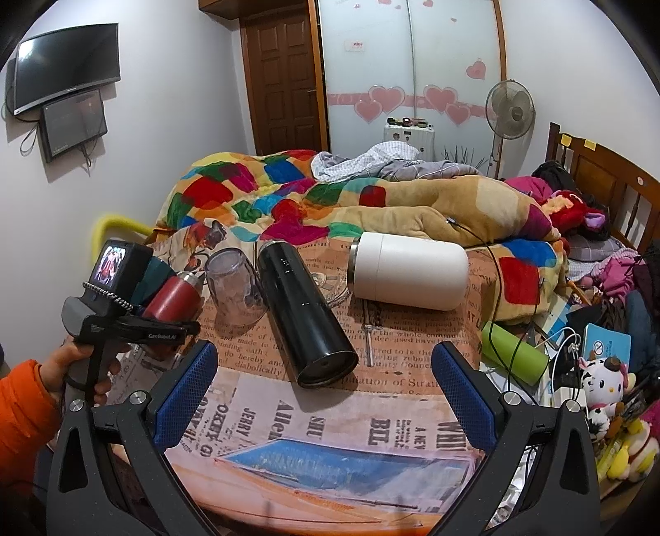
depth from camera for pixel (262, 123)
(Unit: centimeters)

About 244.8 centimeters.

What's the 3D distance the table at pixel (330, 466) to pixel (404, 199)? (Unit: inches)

approx 25.5 inches

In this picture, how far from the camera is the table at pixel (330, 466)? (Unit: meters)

About 0.182 meters from the camera.

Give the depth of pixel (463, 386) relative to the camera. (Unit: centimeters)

I'd say 8.1 centimeters.

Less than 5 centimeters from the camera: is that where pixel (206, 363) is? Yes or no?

no

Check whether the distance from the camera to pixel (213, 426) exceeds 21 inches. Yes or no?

no

